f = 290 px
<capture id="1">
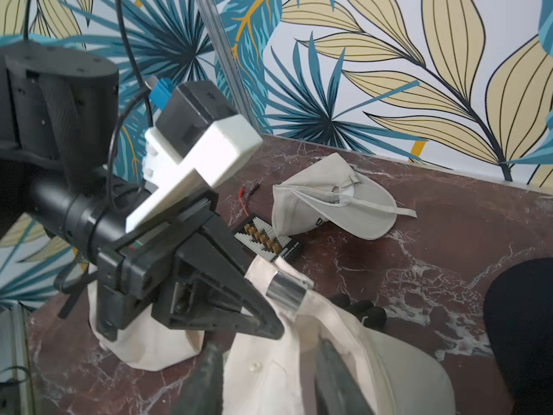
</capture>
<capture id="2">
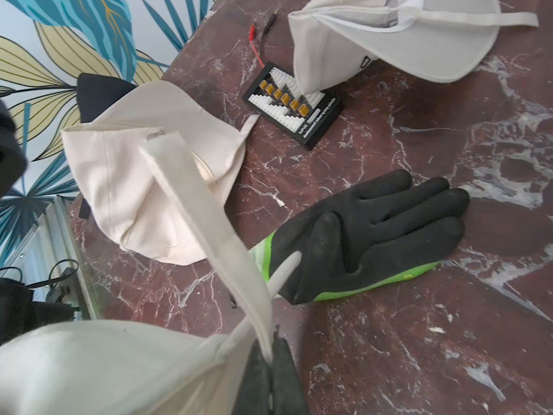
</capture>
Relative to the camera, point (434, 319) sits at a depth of 25.0 cm.
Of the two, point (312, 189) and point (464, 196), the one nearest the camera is point (464, 196).
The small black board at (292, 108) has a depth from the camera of 37.1 cm.
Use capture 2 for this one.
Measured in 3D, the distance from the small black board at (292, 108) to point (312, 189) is 10.9 cm.
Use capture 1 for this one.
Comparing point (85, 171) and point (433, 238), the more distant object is point (433, 238).
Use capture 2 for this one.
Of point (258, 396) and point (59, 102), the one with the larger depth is point (59, 102).
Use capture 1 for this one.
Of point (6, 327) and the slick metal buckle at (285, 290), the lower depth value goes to the slick metal buckle at (285, 290).
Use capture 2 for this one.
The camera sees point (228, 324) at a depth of 33.9 cm.
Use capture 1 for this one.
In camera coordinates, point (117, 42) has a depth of 62.1 cm.
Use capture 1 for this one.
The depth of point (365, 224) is 46.3 cm.
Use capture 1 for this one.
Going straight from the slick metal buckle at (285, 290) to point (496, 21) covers 46.1 cm.
